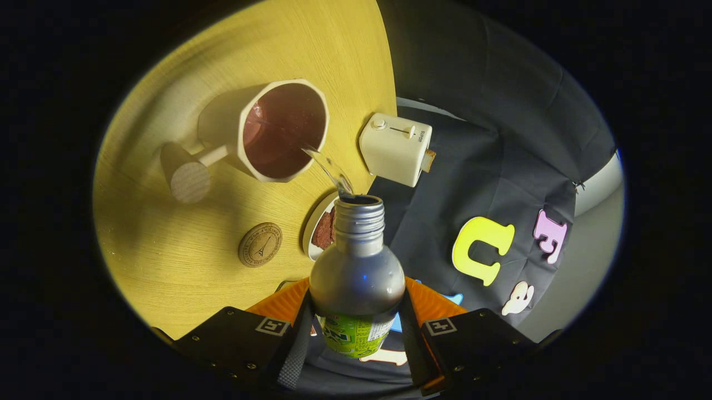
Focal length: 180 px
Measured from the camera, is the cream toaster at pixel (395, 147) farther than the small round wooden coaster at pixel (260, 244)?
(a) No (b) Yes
b

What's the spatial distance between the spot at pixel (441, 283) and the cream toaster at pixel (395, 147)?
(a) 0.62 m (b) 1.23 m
a

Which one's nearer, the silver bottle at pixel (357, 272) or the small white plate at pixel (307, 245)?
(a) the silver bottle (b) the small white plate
a

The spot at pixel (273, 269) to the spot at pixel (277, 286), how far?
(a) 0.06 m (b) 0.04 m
a

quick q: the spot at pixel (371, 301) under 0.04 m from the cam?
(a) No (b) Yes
a

